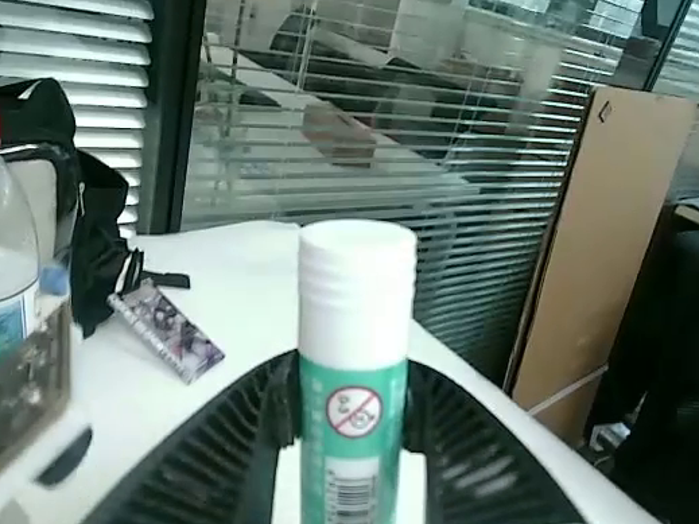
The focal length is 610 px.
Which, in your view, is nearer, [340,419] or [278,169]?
[340,419]

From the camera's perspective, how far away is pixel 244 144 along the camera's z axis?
0.722 metres

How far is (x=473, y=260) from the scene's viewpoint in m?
1.057

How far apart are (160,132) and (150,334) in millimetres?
247

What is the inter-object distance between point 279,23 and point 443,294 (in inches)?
21.60

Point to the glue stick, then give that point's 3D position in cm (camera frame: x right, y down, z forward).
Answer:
(354,422), at (0.1, 3.3, 12.3)

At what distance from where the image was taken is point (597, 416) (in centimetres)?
141.7

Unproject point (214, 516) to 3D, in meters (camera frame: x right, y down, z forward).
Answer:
(-0.019, 0.036, 0.087)

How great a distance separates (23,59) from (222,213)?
25.9cm

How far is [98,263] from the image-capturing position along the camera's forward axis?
48.0 centimetres

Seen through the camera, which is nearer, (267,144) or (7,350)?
(7,350)

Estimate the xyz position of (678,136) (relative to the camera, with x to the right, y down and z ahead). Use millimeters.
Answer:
(631, -240, 1153)

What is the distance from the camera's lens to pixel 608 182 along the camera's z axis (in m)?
1.044

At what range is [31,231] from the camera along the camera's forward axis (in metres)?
0.371

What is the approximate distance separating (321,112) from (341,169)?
0.289ft

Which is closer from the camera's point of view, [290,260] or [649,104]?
[290,260]

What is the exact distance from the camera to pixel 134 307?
0.507 meters

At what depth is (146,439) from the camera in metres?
0.430
